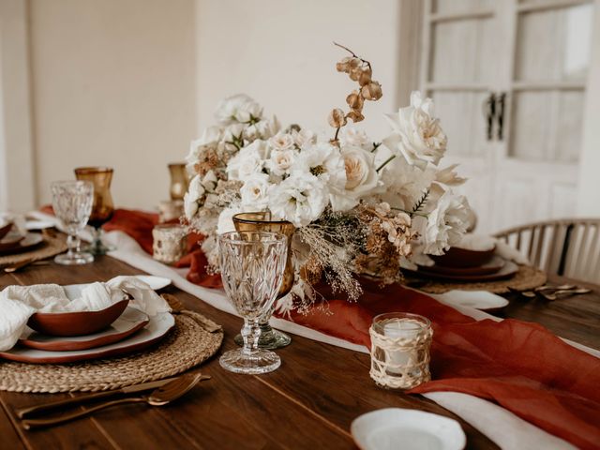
Input: How much distance lies between the stemmed wine glass located at (252, 292) and the terracotta plate located at (88, 340), point to point (meters)? Number only.
Output: 0.21
Input: How much distance lies between the gold knife located at (90, 397) and the gold spoon located at (151, 399), point to point (meters)? Number only.
Output: 0.07
Input: How much distance lies between the point at (317, 300) and the point at (100, 371), point to point (meters)? Number only.
Output: 0.37
Input: How much distance lies between the point at (97, 382) and the point at (195, 364), point to point (meters)? Number only.
Output: 0.13
Input: What is the depth value of the gold knife located at (90, 397) (meters)? Number only.
Output: 1.13
